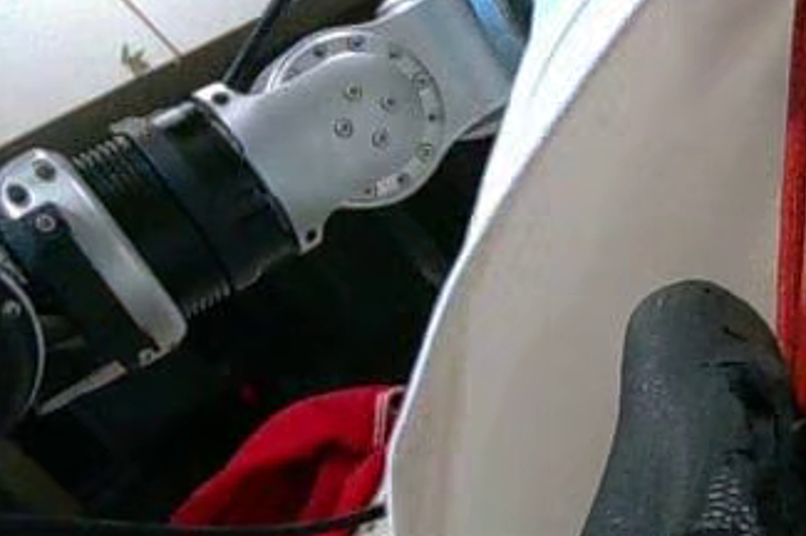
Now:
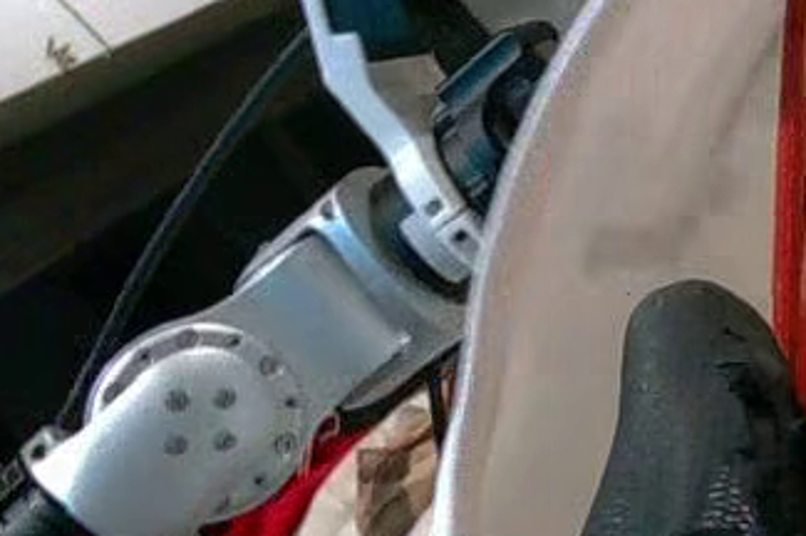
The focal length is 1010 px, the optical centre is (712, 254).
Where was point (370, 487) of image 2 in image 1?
hidden
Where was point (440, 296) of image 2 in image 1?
hidden
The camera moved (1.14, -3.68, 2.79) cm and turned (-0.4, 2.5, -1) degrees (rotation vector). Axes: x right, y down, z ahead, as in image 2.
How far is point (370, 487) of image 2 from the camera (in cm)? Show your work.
Same point in image 1: hidden, so can't triangulate
Depth ≈ 87.0 cm
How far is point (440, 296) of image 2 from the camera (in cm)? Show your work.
Same point in image 1: hidden, so can't triangulate
Depth ≈ 30.6 cm
